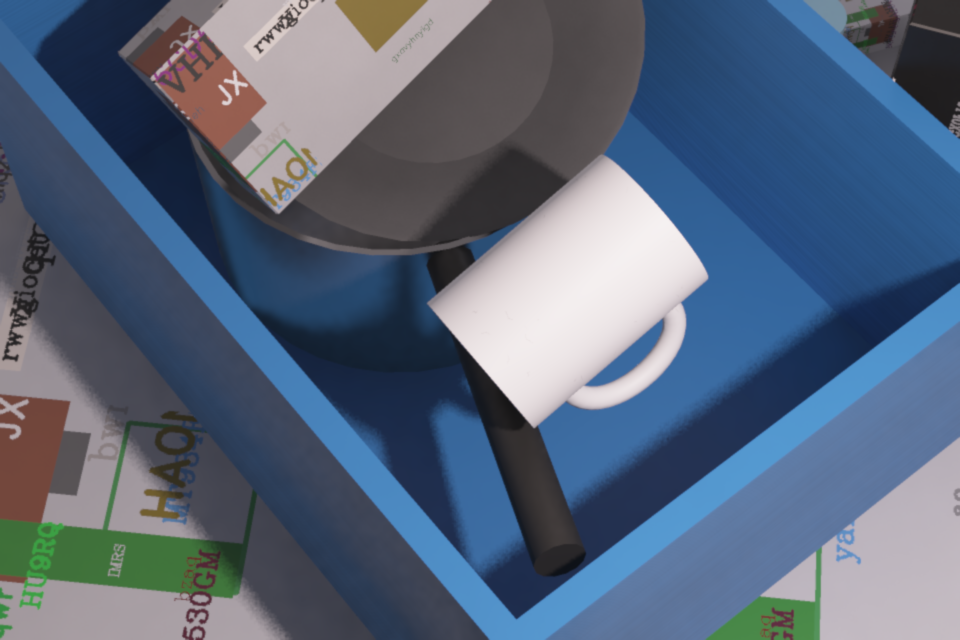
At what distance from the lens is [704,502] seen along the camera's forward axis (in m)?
0.754

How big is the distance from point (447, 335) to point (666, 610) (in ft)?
0.640

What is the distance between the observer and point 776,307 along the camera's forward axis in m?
0.991

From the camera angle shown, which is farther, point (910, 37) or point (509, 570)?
point (509, 570)

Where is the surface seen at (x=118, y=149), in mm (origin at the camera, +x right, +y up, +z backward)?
(-188, 89, -1018)

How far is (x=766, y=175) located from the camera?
0.969m

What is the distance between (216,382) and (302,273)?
0.069m

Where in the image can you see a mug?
(575, 295)

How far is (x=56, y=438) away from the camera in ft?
3.139

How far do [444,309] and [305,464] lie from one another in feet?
0.324

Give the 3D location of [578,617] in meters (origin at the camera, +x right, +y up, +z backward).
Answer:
(0.037, -0.112, -0.735)

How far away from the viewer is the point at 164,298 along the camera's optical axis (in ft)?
2.820

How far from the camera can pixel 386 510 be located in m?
0.752

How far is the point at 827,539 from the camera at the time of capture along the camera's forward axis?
926 millimetres

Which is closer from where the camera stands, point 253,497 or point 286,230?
point 286,230

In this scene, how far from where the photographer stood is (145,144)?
103.1 centimetres

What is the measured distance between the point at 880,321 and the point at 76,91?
16.18 inches

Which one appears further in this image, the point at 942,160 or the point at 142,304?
the point at 142,304
